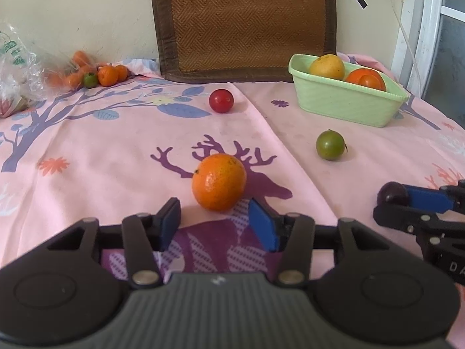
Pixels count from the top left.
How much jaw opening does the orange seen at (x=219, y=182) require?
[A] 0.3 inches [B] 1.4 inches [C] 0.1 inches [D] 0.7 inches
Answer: [B]
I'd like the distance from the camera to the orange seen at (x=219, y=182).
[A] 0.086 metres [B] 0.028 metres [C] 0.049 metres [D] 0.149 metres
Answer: [D]
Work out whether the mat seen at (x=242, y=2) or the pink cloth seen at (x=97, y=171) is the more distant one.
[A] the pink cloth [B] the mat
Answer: [B]
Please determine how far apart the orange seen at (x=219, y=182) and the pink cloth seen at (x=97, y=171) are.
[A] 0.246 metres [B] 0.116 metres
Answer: [B]
